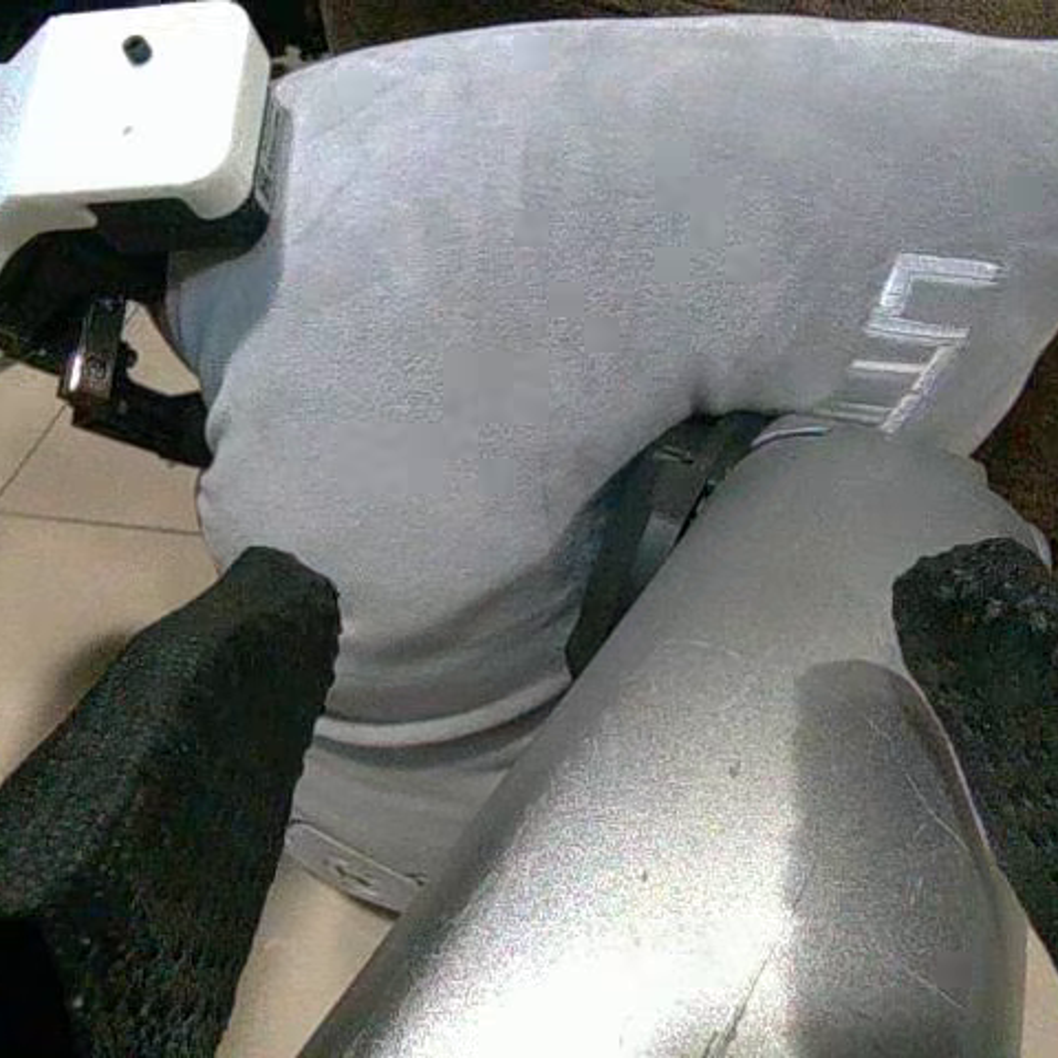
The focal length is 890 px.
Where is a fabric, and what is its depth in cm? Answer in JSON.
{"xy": [560, 241], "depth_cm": 19.4}
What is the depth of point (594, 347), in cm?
20.0
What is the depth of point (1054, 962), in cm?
7.8
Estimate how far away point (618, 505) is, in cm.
20.9
